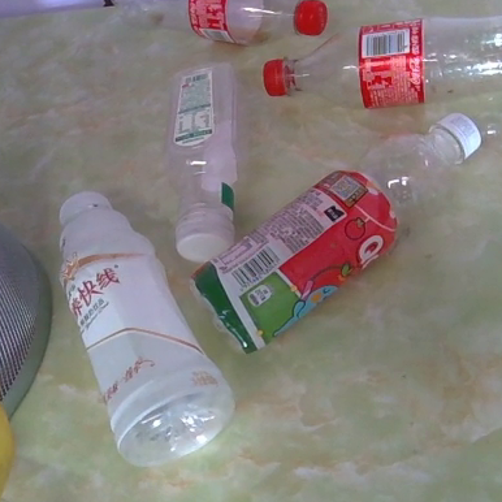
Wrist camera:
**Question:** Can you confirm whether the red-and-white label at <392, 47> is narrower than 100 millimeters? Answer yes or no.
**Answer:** yes

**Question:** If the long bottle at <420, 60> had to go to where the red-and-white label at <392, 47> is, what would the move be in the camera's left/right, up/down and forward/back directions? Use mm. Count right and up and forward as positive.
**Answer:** (-19, +11, +6)

